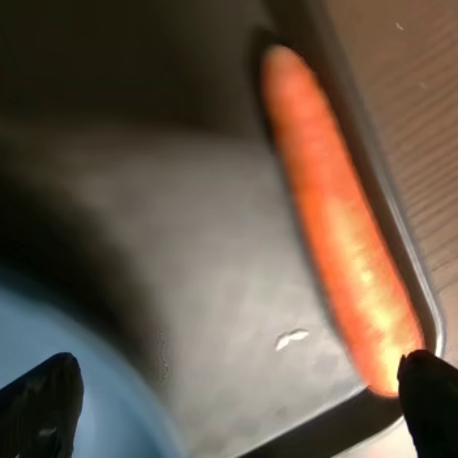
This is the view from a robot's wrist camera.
Must the end effector translate rightward to align with the carrot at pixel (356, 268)?
Options: No | Yes
Answer:
Yes
How far to go forward till I'm level with the carrot?
Options: 101 millimeters | 32 millimeters | 56 millimeters
Answer:
56 millimeters
